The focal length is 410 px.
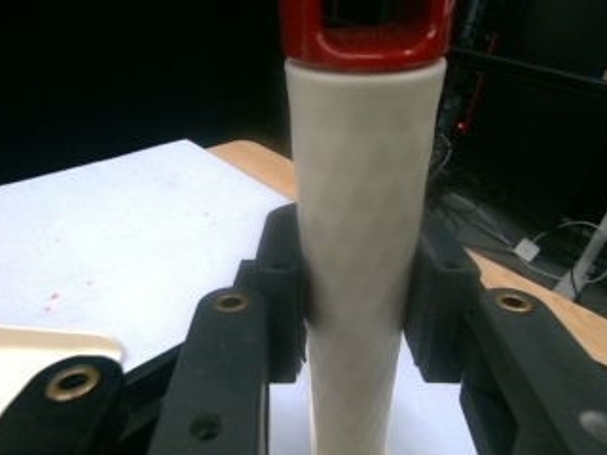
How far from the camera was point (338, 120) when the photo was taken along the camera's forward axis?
0.216ft

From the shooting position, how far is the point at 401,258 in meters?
0.081

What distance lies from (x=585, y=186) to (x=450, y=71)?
70.6cm

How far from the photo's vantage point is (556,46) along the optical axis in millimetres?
1449

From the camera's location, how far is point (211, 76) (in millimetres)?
1263

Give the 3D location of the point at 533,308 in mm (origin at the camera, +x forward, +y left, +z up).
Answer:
(69, -39, -14)

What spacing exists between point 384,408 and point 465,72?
1844 mm

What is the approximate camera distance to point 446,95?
1711mm

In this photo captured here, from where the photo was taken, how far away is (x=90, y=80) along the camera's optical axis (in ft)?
3.257

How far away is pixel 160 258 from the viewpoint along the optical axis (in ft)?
1.107

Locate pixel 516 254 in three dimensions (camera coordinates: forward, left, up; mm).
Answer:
(1538, -811, -105)

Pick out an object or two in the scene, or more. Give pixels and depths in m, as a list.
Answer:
- brush (361,190): 0.071 m

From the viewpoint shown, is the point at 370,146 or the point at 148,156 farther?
the point at 148,156

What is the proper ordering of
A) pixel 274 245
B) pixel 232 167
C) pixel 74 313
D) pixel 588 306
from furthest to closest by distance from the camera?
pixel 588 306, pixel 232 167, pixel 74 313, pixel 274 245

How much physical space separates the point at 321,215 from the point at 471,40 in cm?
188.5

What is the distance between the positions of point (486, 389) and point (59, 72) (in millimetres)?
1108

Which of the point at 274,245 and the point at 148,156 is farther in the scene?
the point at 148,156

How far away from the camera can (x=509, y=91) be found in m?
1.577
